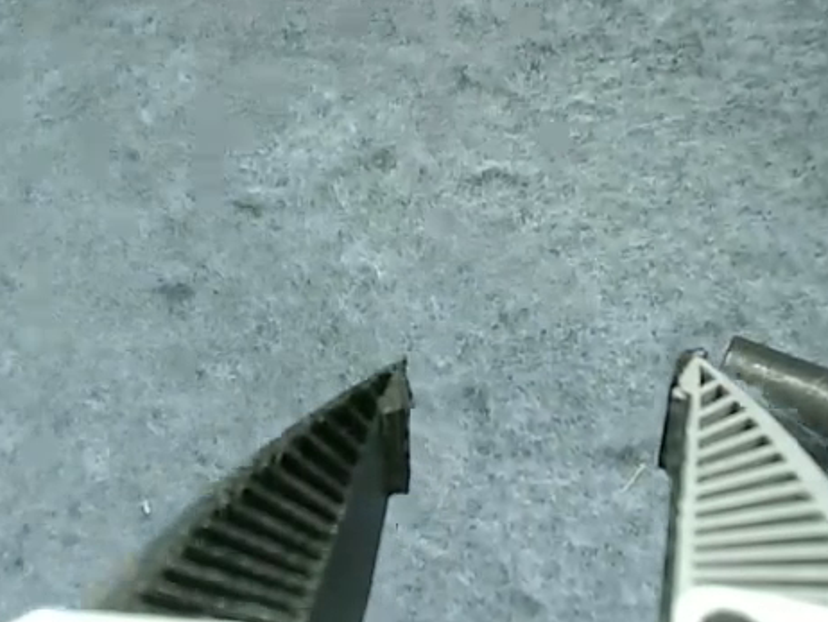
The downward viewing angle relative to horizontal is 67°.
